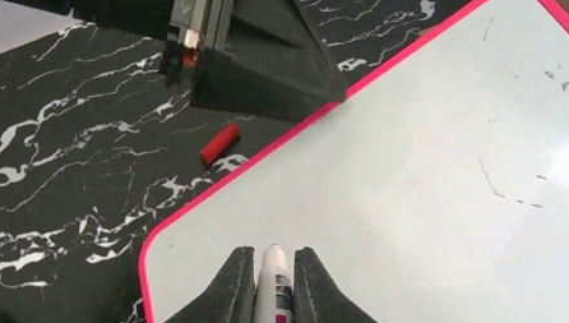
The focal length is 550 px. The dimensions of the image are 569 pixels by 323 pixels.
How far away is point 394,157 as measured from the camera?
0.295 meters

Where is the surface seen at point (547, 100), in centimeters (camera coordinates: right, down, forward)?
(12.5, -2.9, 26.3)

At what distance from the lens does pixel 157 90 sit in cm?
51.4

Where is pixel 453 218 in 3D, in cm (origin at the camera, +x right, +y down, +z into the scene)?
(8.1, 2.8, 26.3)

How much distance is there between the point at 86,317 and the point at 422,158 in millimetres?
256

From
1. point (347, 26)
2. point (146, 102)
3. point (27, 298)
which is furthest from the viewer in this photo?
point (347, 26)

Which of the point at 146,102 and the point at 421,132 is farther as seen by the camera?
the point at 146,102

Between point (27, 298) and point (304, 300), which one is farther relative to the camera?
point (27, 298)

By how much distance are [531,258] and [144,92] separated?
0.378m

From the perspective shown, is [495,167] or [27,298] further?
[27,298]

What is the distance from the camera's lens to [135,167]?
46.1 centimetres

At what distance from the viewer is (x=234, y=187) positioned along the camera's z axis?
0.354 m

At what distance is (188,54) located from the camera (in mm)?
291

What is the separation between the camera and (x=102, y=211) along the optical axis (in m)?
0.435

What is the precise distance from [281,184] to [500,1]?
0.157m

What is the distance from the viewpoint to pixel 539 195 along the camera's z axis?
0.247 m

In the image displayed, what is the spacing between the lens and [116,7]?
298mm

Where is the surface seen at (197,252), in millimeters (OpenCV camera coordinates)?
(-56, 58, 351)

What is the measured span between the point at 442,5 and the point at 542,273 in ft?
1.322

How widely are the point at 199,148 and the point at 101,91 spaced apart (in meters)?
0.122

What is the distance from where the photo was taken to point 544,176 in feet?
0.818

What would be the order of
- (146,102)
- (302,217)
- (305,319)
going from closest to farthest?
(305,319) < (302,217) < (146,102)

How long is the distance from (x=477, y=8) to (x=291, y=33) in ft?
0.338
